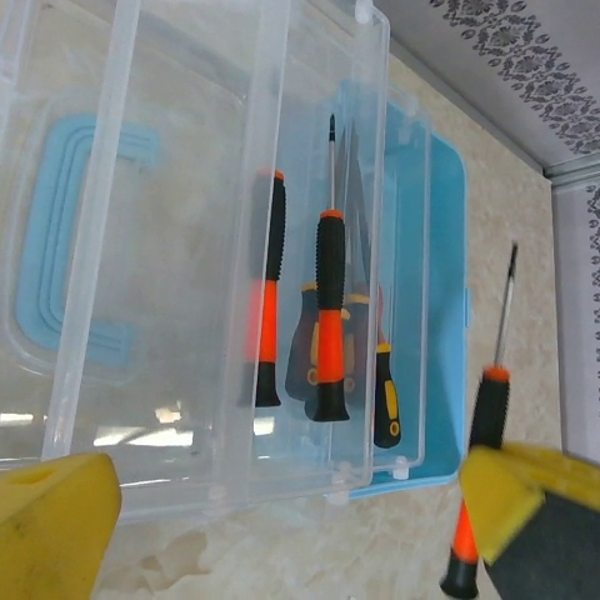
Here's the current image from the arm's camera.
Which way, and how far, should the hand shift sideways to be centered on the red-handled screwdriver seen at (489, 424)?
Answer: 2.0 in to the right, more or less.
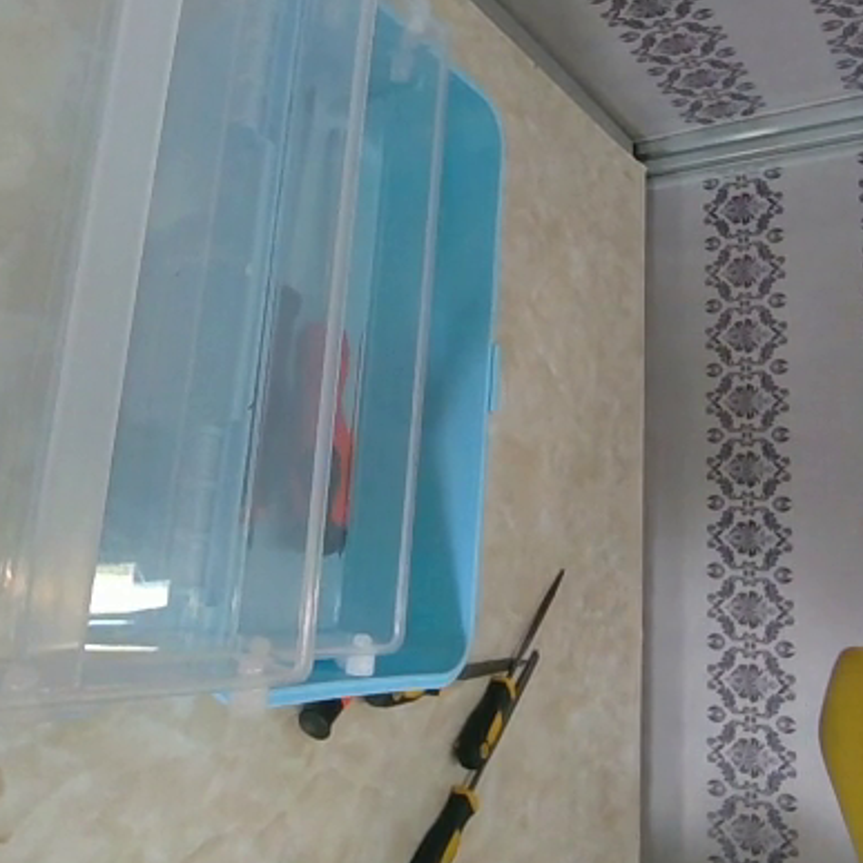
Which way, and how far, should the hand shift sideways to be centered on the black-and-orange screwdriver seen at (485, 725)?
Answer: 1.8 in to the right, more or less.
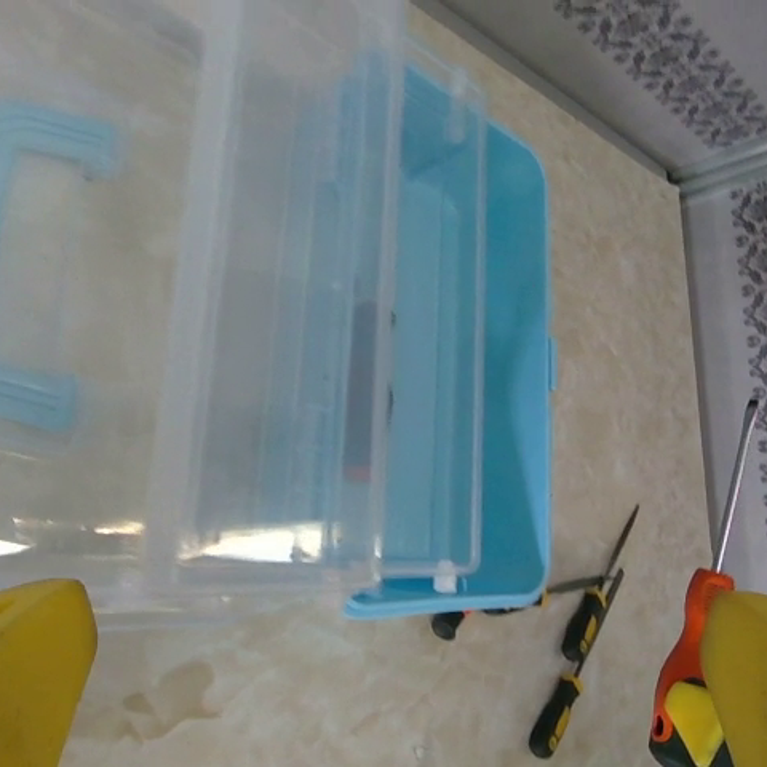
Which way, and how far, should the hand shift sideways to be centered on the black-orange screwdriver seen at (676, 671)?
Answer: 5.7 in to the right, more or less.
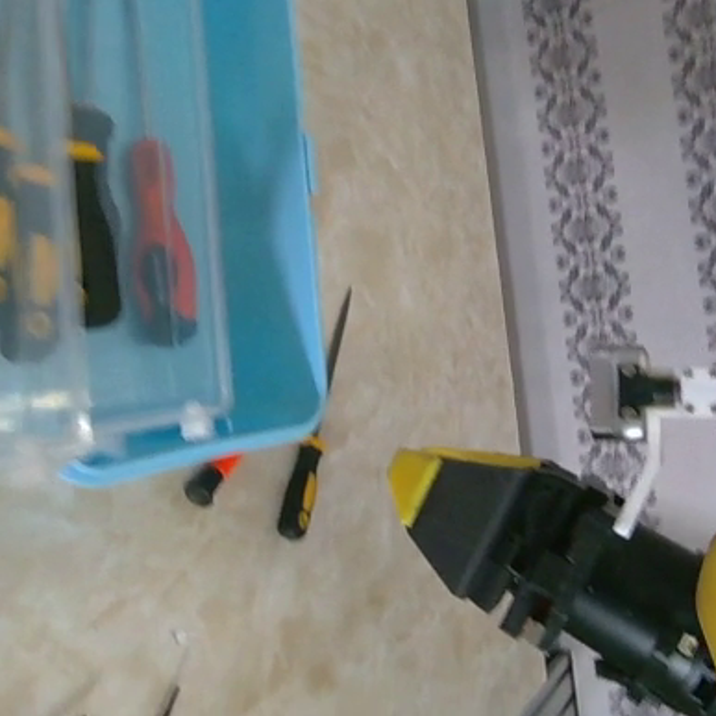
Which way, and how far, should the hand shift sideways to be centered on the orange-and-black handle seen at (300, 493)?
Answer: 0.9 in to the left, more or less.
